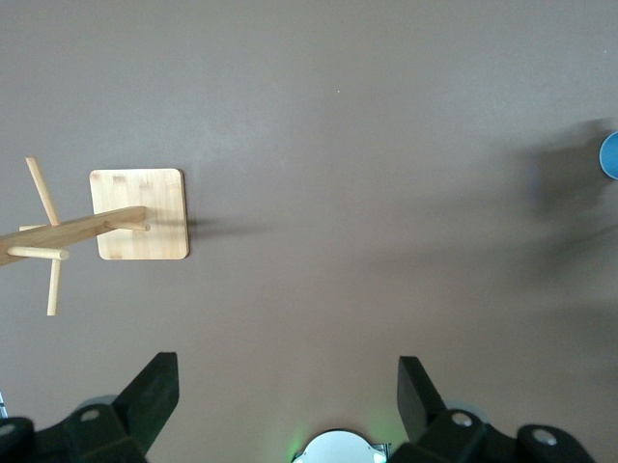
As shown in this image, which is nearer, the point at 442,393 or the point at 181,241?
the point at 181,241

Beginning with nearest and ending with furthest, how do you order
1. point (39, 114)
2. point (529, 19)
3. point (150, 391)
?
point (150, 391), point (529, 19), point (39, 114)

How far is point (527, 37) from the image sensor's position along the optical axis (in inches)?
23.40

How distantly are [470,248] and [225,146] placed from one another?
46.3 centimetres

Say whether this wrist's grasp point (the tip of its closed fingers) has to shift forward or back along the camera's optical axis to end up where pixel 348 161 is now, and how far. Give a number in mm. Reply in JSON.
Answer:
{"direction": "forward", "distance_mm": 472}

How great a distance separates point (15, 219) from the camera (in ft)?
2.190

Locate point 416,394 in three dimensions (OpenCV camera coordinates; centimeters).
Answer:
(3.4, 5.2, 12.1)

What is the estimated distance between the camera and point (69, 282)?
68.7 cm

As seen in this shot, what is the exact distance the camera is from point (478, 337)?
27.21 inches

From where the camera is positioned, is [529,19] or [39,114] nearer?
[529,19]

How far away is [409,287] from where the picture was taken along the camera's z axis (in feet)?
2.218

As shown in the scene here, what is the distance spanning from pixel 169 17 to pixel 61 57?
19.4 centimetres

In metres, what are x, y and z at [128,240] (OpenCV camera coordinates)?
(-0.326, 0.009, 0.663)

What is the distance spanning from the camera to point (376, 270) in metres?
0.671

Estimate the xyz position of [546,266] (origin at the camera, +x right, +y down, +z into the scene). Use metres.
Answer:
(0.418, 0.056, 0.664)

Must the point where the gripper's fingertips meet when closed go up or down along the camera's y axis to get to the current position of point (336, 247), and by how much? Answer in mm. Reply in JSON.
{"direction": "up", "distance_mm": 41}

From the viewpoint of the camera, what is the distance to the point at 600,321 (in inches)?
26.80

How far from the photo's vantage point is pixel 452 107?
2.024 ft

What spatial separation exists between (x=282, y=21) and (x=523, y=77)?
15.86 inches

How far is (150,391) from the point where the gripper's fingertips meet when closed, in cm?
6.0

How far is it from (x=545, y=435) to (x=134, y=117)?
69.2 centimetres

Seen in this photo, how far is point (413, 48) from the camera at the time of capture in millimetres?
601

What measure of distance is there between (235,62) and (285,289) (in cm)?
39.7

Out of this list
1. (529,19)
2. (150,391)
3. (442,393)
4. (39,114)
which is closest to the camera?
(150,391)

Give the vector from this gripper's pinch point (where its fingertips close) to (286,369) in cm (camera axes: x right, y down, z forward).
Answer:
(-3.9, 19.4, 54.7)

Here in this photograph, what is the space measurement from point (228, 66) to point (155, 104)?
13.9cm

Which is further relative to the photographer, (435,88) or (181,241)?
(181,241)
